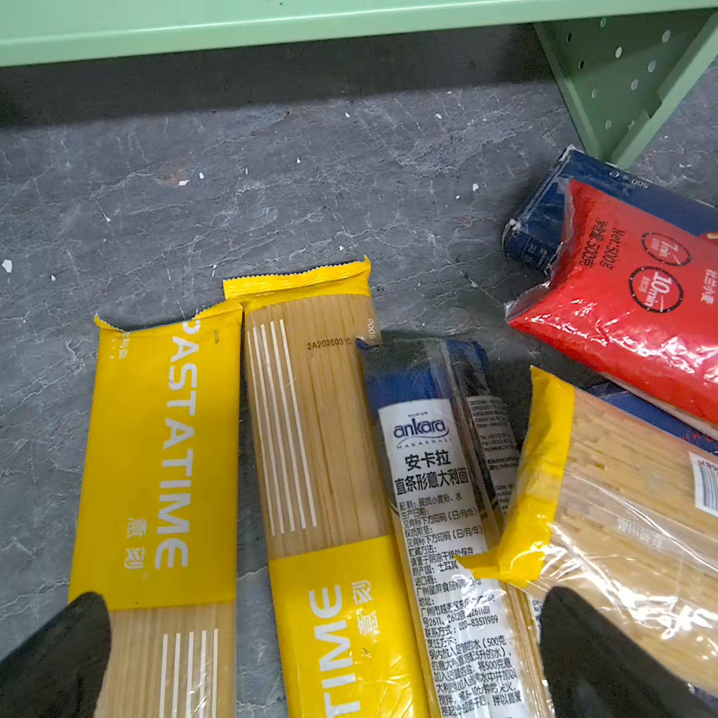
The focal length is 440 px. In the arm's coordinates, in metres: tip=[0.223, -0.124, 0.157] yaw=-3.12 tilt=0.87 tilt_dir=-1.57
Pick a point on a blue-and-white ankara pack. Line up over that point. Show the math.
Blue-and-white ankara pack: at (438, 489)
Going straight down, the gripper lands at: (319, 597)
Offset right in the image ~ 0.056 m
Offset up in the image ~ 0.044 m
Image right, in the arm's axes = (cos(yaw), sin(yaw)) = (cos(-3.12), sin(-3.12)) = (-1.000, -0.022)
Image up, in the arm's axes = (-sin(yaw), cos(yaw)) = (0.022, -1.000)
Move = offset right * image right + offset up * image up = 0.056 * (-1.000, -0.022) + 0.044 * (0.022, -1.000) = (-0.055, -0.045) m
Target = tip + move = (0.223, -0.124) + (-0.055, -0.045) = (0.168, -0.169) m
Length of the move = sqrt((-0.055)**2 + (-0.045)**2) = 0.071 m
Lined up to begin with (within 0.02 m)? 0.071 >= 0.02, so no
